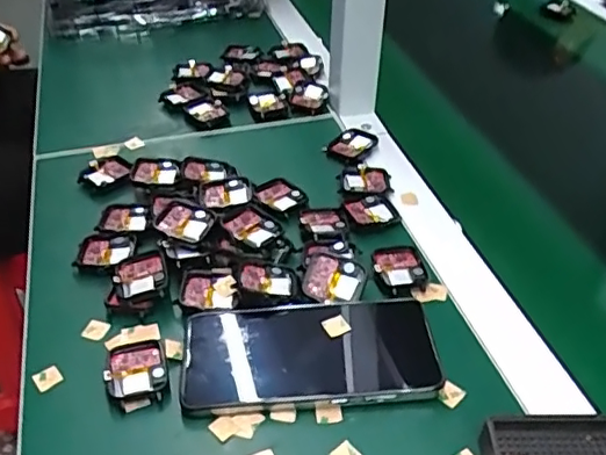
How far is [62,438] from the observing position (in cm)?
38.6

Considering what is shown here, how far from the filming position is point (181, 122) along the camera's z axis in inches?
26.19

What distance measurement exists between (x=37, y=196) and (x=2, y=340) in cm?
57.9

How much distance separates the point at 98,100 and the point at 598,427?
703 millimetres

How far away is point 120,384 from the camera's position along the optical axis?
40.8cm

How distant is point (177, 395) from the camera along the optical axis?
408 millimetres

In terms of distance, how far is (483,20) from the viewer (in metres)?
1.589

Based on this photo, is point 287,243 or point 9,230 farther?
point 9,230

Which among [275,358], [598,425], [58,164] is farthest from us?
[58,164]

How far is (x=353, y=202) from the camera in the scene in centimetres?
54.7

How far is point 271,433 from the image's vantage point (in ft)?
1.275

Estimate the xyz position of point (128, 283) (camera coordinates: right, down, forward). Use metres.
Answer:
(-0.126, 0.041, 0.466)

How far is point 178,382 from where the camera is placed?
41.7 centimetres

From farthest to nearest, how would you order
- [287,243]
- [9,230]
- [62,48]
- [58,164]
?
[9,230]
[62,48]
[58,164]
[287,243]

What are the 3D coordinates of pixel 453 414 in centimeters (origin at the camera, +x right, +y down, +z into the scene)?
(9.3, 11.6, 39.9)

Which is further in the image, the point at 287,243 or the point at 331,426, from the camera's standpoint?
the point at 287,243

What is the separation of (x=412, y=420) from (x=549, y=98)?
149.7cm

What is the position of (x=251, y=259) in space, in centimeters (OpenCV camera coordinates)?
(-3.8, 2.3, 47.5)

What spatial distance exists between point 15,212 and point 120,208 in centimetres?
47.0

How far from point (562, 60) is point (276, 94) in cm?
113.2

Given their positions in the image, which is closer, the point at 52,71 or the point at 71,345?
the point at 71,345

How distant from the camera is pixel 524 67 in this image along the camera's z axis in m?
1.654

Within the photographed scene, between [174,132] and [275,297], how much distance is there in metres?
0.272
